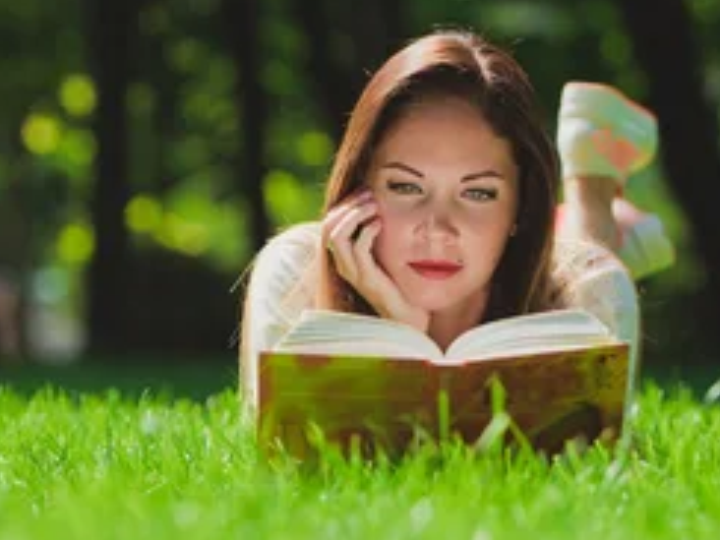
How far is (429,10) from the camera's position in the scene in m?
24.3

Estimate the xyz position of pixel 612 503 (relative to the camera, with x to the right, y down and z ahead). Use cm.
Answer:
(55, 51, 395)

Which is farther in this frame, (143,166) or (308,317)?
(143,166)

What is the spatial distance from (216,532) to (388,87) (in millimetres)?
1862

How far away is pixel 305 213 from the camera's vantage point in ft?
136

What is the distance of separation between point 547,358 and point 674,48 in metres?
15.4

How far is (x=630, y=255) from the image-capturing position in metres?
6.79

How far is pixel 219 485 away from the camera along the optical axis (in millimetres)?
4402

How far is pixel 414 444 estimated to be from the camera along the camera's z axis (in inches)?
177

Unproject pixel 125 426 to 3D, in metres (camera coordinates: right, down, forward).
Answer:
(-0.79, 0.53, 6.22)

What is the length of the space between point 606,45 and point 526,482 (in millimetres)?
20823

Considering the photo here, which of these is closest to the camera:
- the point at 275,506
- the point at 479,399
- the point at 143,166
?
the point at 275,506

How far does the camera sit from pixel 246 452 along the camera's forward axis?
510 centimetres

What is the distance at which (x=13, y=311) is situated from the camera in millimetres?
24556

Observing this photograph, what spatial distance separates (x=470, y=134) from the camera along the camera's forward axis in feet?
16.0

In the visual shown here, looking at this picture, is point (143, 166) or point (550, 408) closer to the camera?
point (550, 408)

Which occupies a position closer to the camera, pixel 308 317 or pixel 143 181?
pixel 308 317

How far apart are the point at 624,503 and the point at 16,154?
1175 inches

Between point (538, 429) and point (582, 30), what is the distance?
20091 mm

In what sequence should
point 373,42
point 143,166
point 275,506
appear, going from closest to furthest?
point 275,506 < point 373,42 < point 143,166

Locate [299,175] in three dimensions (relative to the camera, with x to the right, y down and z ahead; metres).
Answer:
(-1.10, -1.73, 33.20)

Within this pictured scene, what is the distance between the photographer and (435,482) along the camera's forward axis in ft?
13.3

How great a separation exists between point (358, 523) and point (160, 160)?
24.8 meters
